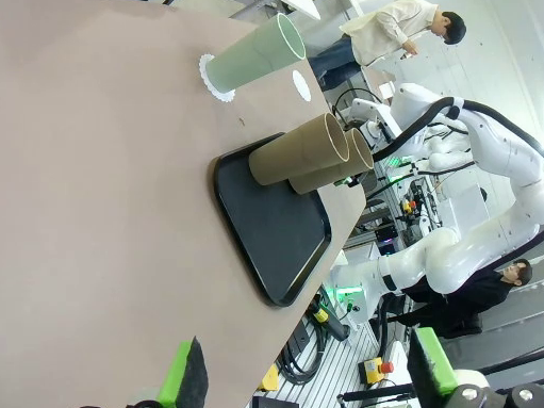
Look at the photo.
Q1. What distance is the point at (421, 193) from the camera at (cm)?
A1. Roughly 293.8 cm from the viewpoint.

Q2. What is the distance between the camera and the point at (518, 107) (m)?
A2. 4.450 m or so.

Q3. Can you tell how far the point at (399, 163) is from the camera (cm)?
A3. The camera is 283.5 cm from the point at (399, 163).

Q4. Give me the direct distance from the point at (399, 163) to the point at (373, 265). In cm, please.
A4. 192.8 cm or so.

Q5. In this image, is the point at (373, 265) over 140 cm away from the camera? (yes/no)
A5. No.

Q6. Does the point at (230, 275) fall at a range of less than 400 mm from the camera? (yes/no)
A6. No.

